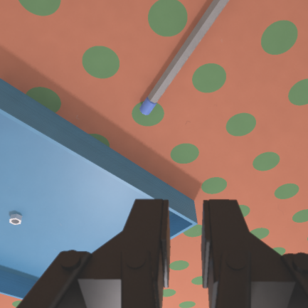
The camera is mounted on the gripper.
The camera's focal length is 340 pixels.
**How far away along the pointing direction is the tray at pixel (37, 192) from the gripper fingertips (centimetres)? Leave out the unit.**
14.4

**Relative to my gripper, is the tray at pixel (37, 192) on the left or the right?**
left

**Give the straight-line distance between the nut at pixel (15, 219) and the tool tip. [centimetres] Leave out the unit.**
26.4

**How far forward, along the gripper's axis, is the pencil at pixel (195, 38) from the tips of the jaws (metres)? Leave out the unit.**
0.139

